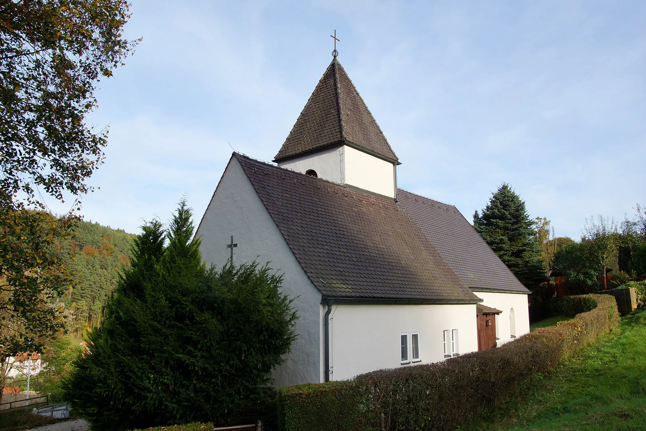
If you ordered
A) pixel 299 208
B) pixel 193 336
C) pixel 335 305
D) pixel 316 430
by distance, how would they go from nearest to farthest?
pixel 316 430 < pixel 193 336 < pixel 335 305 < pixel 299 208

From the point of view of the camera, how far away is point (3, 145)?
9466 mm

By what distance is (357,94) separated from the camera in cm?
2124

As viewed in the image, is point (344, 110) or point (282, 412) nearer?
point (282, 412)

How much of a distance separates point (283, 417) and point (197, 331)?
2744mm

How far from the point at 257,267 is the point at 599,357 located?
38.9ft

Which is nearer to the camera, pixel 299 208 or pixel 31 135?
pixel 31 135

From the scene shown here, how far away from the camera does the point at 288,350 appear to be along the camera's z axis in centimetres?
1094

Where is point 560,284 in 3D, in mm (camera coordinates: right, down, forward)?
(17366, 5032, 33510)

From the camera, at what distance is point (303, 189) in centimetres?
1537

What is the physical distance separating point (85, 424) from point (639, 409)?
2300 cm

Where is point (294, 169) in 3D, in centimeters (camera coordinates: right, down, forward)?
(-121, -199, 1967)

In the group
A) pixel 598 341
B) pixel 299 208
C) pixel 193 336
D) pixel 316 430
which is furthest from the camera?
pixel 598 341

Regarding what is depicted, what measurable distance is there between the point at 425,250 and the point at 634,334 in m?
8.65

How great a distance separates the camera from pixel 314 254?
12.8m

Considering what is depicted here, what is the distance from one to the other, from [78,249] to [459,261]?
47.4 m

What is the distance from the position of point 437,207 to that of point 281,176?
13.3 metres

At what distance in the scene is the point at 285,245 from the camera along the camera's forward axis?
12.5 meters

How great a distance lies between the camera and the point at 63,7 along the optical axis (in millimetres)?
8967

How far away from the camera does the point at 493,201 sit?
3752 centimetres

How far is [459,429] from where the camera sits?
32.5 ft

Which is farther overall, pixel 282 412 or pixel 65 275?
pixel 65 275

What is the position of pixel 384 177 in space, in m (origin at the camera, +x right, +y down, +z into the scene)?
(2.72, -1.67, 20.21)
